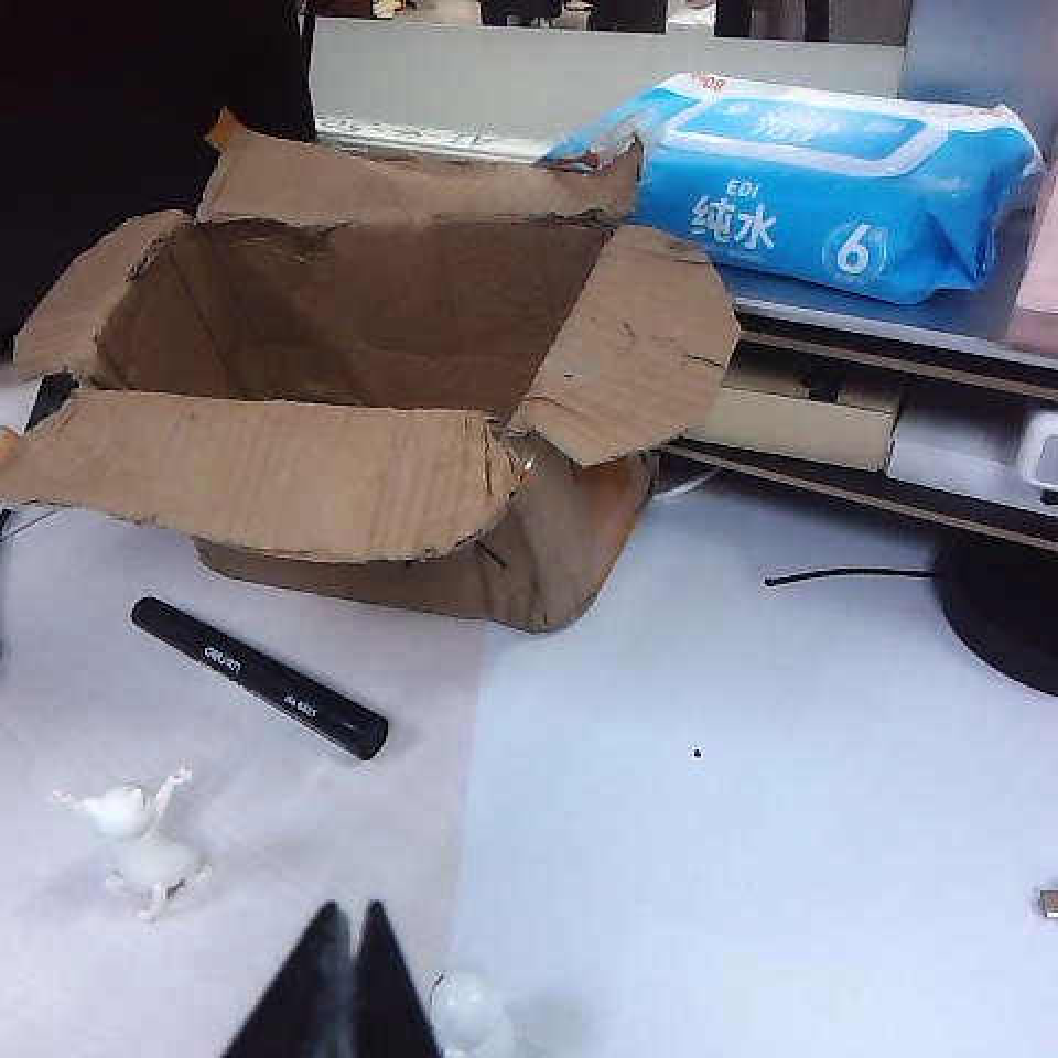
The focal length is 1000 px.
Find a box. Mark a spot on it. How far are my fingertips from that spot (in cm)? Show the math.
Where the fingertips would meet: at (359, 916), depth ≈ 9.6 cm
Box: at (393, 380), depth ≈ 47.1 cm
Ahead = object depth − fingertip depth = 47.1 − 9.6 = 37.5 cm
Right of the fingertips ≈ -1.9 cm
Down from the fingertips ≈ -10.6 cm
Total distance = √(ahead² + right² + down²) = √(37.5² + (-1.9)² + (-10.6)²) = 39.0 cm
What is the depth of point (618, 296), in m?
0.353
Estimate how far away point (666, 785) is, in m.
0.371
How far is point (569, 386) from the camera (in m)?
0.330
